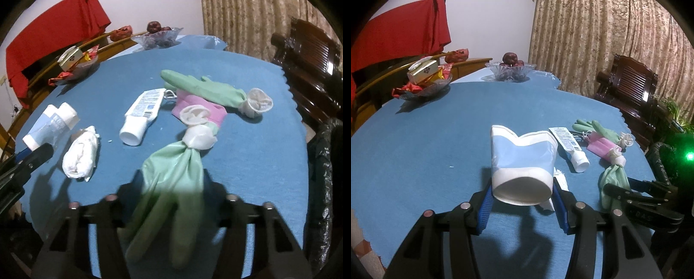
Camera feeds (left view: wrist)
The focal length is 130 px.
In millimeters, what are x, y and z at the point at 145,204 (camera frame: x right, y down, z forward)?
(-22, 53, 100)

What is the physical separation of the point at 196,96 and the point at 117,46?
129.2 cm

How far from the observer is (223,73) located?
25.4cm

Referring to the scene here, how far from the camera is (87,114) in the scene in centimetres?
23.8

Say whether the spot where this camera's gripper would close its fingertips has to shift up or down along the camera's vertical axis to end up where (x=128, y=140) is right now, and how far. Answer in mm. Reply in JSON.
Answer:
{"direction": "up", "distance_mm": 36}

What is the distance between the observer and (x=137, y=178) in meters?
0.10

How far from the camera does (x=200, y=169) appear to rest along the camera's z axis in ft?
0.38

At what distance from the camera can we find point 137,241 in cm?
8.3

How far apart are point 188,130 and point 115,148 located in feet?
0.34

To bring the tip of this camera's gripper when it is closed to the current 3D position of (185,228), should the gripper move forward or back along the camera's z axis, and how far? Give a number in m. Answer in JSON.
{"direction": "back", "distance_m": 0.037}

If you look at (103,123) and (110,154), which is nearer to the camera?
(110,154)

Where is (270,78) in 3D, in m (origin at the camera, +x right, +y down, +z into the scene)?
(0.242, -0.152, 0.228)

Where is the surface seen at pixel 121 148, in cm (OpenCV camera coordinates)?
(-6.7, 1.1, 16.4)

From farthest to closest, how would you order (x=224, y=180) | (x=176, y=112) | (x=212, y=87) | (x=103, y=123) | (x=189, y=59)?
(x=189, y=59) → (x=103, y=123) → (x=176, y=112) → (x=212, y=87) → (x=224, y=180)

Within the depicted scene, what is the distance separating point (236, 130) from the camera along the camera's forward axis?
0.15 m

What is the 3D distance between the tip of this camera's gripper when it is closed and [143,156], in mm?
45

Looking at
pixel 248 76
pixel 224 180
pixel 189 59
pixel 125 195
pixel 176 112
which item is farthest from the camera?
pixel 189 59

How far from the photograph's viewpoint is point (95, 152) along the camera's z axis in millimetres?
155

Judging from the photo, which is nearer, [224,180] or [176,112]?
[224,180]

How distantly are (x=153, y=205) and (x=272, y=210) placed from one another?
94 mm

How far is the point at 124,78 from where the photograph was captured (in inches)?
12.46

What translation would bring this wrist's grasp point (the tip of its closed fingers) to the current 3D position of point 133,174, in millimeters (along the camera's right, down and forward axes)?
(-44, 1, 10)

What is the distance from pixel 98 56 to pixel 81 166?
125.6 cm

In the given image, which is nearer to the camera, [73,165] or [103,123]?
[73,165]

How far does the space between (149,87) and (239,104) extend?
0.591 ft

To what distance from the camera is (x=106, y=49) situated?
89.9cm
